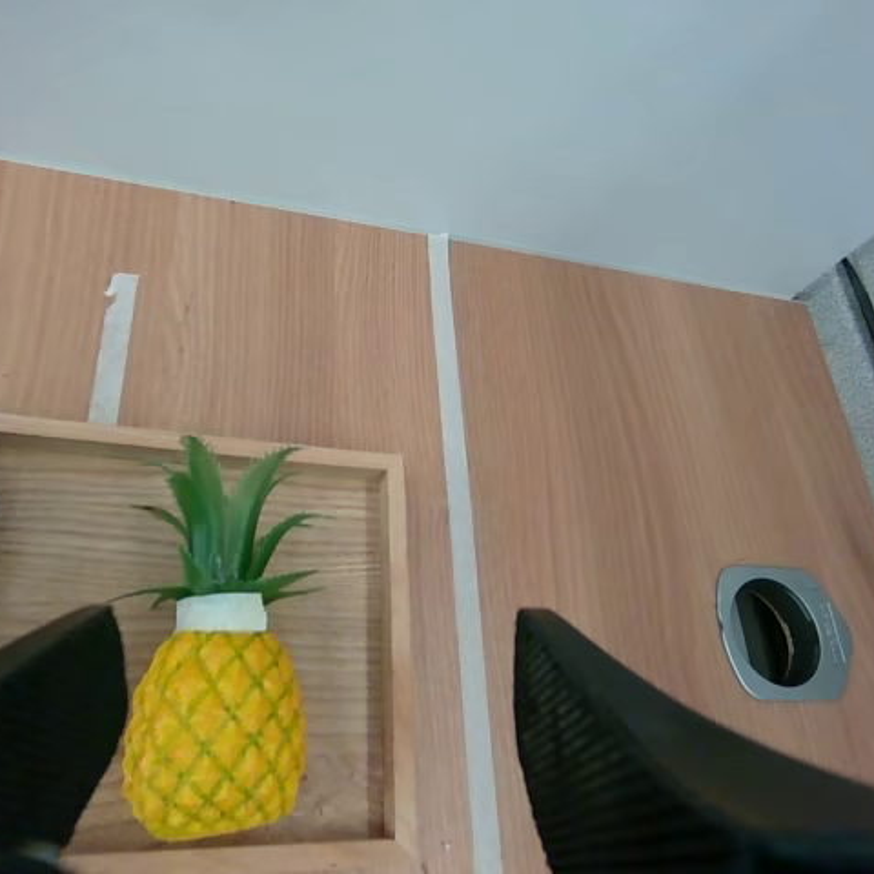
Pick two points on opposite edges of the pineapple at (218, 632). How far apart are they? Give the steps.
True span ≈ 10.7 cm
Edges: (211, 834), (224, 494)
Apparent span = √((224 − 211)² + (834 − 494)²) = 340 px
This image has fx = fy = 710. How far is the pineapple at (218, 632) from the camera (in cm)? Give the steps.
Distance from the camera = focal length × true span / apparent span = 710 × 10.7 / 340 = 22.3 cm
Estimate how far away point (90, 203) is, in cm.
35.4
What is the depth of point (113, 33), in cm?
29.3
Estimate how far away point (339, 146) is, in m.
0.353
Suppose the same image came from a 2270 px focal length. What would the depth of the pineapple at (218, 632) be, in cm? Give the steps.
Distance from the camera = focal length × true span / apparent span = 2270 × 10.7 / 340 = 71.4 cm
